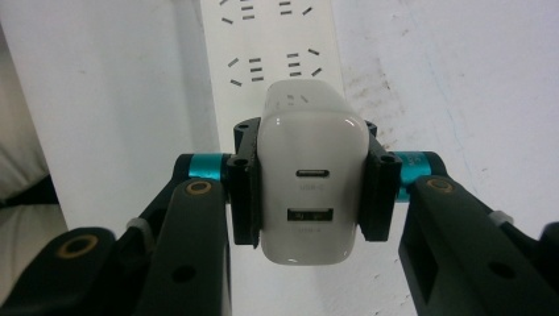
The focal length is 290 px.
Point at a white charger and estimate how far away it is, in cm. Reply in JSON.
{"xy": [313, 132], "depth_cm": 8.5}
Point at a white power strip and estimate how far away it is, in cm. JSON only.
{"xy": [270, 37], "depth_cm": 18.9}
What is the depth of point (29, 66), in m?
0.212
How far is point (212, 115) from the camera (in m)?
0.216
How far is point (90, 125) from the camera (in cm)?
21.3
